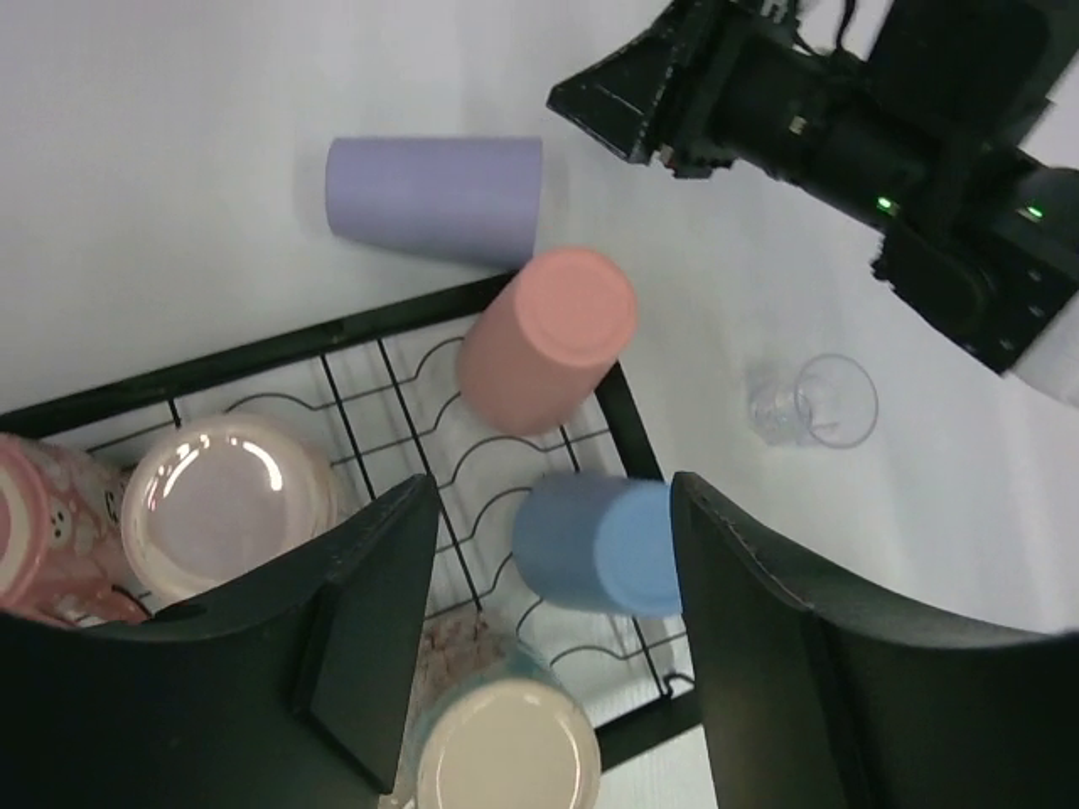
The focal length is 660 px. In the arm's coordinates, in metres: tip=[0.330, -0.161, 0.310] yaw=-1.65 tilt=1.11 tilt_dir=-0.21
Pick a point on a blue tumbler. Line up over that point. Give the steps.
Blue tumbler: pixel (594, 540)
Going straight down, the gripper lands at: (443, 532)
Error right in the image ≈ 0.054 m
Error up in the image ≈ -0.008 m
Image right, in the arm's axes = (cos(yaw), sin(yaw)) = (cos(-1.65), sin(-1.65)) = (-0.079, -0.997)
Image up, in the arm's axes = (-sin(yaw), cos(yaw)) = (0.997, -0.079)
Move = error right × image right + error up × image up = 0.054 × (-0.079, -0.997) + (-0.008) × (0.997, -0.079) = (-0.012, -0.053) m
New position = tip + move = (0.330, -0.161) + (-0.012, -0.053) = (0.318, -0.214) m
Distance to move = √((-0.012)² + (-0.053)²) = 0.054 m
Lined up to begin with (within 0.02 m)? 0.054 ≥ 0.02, so no
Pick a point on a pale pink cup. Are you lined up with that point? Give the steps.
Pale pink cup: pixel (545, 344)
Going straight down, the gripper lands at: (443, 532)
Error right in the image ≈ 0.031 m
Error up in the image ≈ 0.080 m
Image right, in the arm's axes = (cos(yaw), sin(yaw)) = (cos(-1.65), sin(-1.65)) = (-0.079, -0.997)
Image up, in the arm's axes = (-sin(yaw), cos(yaw)) = (0.997, -0.079)
Move = error right × image right + error up × image up = 0.031 × (-0.079, -0.997) + 0.080 × (0.997, -0.079) = (0.077, -0.037) m
New position = tip + move = (0.330, -0.161) + (0.077, -0.037) = (0.407, -0.198) m
Distance to move = √(0.077² + (-0.037)²) = 0.085 m
Lined up (within 0.02 m)? 0.085 ≥ 0.02, so no
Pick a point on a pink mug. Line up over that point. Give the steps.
Pink mug: pixel (61, 551)
Going straight down, the gripper lands at: (443, 532)
Error right in the image ≈ -0.166 m
Error up in the image ≈ -0.014 m
Image right, in the arm's axes = (cos(yaw), sin(yaw)) = (cos(-1.65), sin(-1.65)) = (-0.079, -0.997)
Image up, in the arm's axes = (-sin(yaw), cos(yaw)) = (0.997, -0.079)
Move = error right × image right + error up × image up = -0.166 × (-0.079, -0.997) + (-0.014) × (0.997, -0.079) = (-0.001, 0.167) m
New position = tip + move = (0.330, -0.161) + (-0.001, 0.167) = (0.329, 0.006) m
Distance to move = √((-0.001)² + 0.167²) = 0.167 m
Lined up to begin with (within 0.02 m)? 0.167 ≥ 0.02, so no
